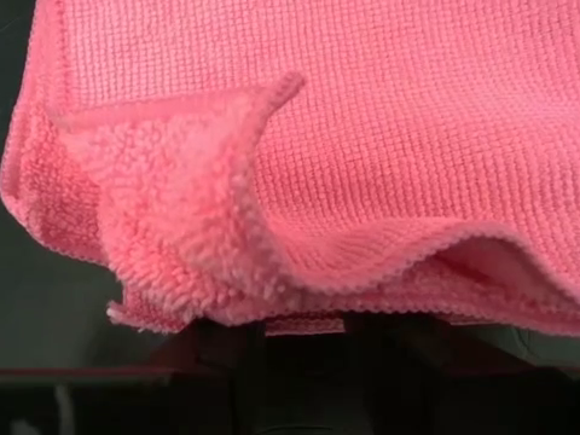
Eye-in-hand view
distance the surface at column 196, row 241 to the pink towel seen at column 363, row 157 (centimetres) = 5.1
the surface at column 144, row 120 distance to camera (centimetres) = 9.0
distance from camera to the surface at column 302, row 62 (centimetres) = 11.3
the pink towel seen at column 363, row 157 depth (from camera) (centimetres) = 10.5
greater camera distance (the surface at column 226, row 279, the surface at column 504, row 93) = surface at column 504, row 93
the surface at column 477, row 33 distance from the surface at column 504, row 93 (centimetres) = 2.1
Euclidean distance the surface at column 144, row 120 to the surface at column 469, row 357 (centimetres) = 8.2
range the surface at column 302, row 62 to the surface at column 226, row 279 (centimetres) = 6.8
